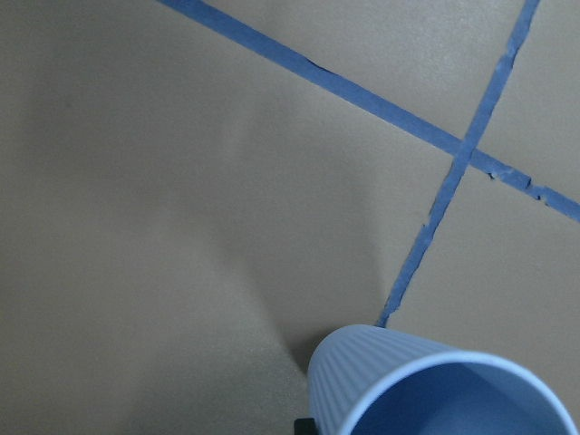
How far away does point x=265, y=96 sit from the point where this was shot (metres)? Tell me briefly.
The range from the camera to point x=265, y=96 is 0.215 m.
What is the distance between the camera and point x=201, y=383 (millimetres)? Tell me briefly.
Point x=201, y=383 has a depth from the camera of 231 mm.
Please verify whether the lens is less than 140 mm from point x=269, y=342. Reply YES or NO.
NO
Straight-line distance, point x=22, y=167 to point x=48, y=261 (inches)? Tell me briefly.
Point x=48, y=261 lies at a distance from point x=22, y=167 of about 1.8 in.
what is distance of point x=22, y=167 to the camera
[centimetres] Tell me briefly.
Relative to the camera, point x=22, y=167 sits at a depth of 19.9 cm.
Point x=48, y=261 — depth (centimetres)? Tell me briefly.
From the lens, point x=48, y=261 is about 20.8 cm away.
